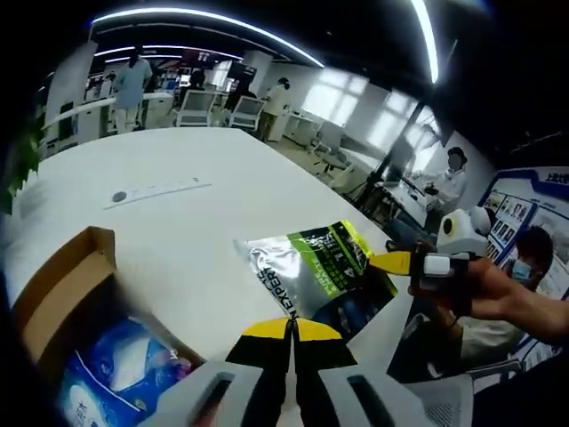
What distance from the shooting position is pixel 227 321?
0.219 meters

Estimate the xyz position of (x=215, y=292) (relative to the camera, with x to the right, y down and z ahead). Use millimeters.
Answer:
(-112, 90, 245)

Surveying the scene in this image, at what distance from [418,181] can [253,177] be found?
1.746 metres

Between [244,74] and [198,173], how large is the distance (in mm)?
3079

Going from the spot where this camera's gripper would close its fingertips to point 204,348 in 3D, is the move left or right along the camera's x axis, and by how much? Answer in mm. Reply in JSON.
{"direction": "left", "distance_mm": 107}

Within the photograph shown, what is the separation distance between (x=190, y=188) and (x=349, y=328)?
43.0 cm

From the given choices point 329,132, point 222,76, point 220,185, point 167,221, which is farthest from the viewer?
point 222,76

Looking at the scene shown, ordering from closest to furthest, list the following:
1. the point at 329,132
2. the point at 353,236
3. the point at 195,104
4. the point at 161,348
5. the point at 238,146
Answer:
the point at 161,348 → the point at 353,236 → the point at 238,146 → the point at 195,104 → the point at 329,132

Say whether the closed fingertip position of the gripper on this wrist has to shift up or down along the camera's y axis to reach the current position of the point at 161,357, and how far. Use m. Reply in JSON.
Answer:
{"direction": "down", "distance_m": 0.074}

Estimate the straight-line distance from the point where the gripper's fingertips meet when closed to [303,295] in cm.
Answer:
3.4

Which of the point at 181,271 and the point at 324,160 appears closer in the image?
the point at 181,271

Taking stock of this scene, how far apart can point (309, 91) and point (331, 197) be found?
15.307 feet

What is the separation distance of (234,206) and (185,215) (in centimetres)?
11.5

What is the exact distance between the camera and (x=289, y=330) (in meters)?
0.087

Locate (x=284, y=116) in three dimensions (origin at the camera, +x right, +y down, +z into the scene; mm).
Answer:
(-145, -2134, 3066)

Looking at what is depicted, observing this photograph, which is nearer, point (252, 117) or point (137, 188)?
point (137, 188)

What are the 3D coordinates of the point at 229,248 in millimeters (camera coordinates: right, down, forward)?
(-110, 32, 315)

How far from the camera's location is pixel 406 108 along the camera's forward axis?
282.1 centimetres

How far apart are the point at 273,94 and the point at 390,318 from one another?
341.2 cm

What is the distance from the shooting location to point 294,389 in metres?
0.176

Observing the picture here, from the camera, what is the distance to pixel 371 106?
324.7 centimetres

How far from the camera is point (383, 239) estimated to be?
1.880 ft

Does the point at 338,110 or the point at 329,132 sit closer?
the point at 329,132

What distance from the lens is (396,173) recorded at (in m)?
0.742

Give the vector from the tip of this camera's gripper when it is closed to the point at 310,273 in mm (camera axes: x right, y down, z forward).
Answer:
(19, -11, 43)

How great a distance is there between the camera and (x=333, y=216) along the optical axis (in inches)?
21.49

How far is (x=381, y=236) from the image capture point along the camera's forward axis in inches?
22.97
